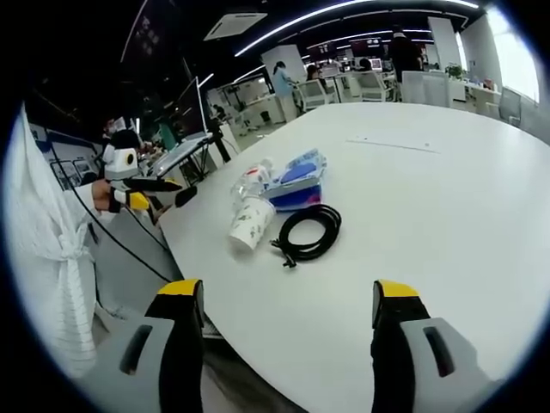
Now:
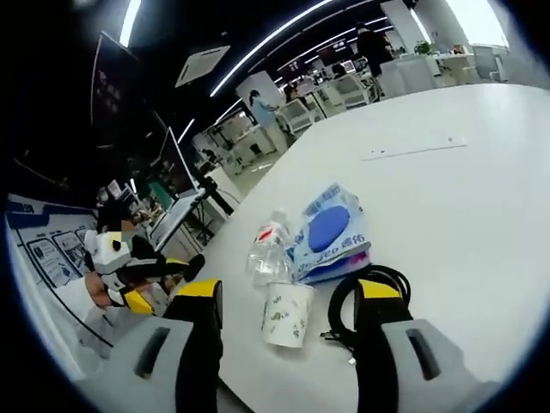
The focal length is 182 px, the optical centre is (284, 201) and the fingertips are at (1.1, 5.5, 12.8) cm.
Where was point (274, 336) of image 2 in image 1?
[236, 231]
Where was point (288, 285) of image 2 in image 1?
[256, 198]
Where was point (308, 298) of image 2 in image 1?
[267, 213]
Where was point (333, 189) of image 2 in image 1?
[313, 153]
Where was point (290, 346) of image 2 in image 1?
[245, 242]
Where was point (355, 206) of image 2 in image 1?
[320, 163]
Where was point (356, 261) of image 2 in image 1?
[311, 202]
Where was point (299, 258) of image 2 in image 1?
[270, 187]
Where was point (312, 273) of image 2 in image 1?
[275, 200]
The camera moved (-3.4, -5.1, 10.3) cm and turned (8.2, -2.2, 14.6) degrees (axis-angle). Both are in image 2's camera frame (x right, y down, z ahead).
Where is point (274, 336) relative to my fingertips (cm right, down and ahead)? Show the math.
Match in image 1: (236, 231)
Lens distortion: too large to triangulate
Estimated depth ~ 16.5 cm
Right of the camera ~ -1.2 cm
Down from the camera ~ 15.5 cm
From the fingertips = (right, down, depth) - fingertips = (-1.2, 15.5, 16.5) - (1.1, 5.5, 12.8) = (-2.3, 10.0, 3.7) cm
Between the fingers? no
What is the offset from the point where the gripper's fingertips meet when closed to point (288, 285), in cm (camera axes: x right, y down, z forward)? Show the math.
Match in image 1: (256, 198)
Lens distortion: too large to triangulate
Estimated depth ~ 20.5 cm
Right of the camera ~ 0.4 cm
Down from the camera ~ 10.2 cm
From the fingertips = (right, down, depth) - fingertips = (0.4, 10.2, 20.5) - (1.1, 5.5, 12.8) = (-0.7, 4.7, 7.7) cm
Between the fingers? no
